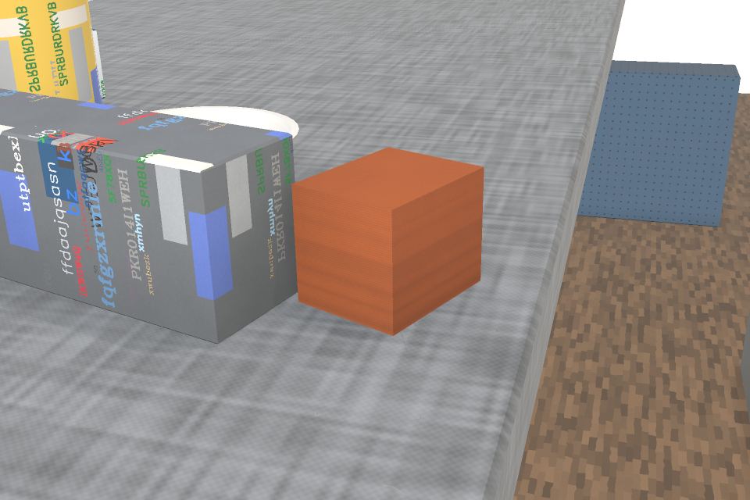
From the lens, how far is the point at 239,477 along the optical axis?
0.18 metres

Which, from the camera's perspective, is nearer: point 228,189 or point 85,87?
point 228,189

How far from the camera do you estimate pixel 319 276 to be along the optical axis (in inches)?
9.62

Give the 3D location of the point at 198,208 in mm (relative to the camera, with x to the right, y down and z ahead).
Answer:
(-43, -10, 216)

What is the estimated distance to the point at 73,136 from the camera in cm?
24.1

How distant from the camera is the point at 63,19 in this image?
1.165 feet

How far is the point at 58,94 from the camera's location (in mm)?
359

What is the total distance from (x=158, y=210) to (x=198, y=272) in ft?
0.06

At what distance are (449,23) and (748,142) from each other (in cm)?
326.1

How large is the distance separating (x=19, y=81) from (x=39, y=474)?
0.691ft

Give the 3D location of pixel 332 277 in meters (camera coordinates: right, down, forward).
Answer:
(-0.012, 0.008, 0.241)

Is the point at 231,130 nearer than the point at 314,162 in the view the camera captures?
Yes

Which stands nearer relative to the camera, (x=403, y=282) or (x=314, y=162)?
(x=403, y=282)

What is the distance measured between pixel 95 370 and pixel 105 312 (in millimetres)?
33

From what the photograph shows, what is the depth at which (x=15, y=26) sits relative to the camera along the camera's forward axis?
340 mm

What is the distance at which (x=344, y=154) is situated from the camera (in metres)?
0.39

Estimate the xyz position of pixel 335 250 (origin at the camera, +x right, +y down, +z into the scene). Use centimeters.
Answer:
(-1.1, 0.0, 23.7)

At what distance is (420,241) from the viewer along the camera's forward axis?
9.19 inches

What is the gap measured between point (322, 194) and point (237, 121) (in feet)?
0.51

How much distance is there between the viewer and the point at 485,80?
513mm

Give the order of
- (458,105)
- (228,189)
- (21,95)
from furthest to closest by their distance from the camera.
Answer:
1. (458,105)
2. (21,95)
3. (228,189)

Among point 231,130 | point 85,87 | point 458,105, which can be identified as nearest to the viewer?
point 231,130

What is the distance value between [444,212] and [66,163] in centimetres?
10.2
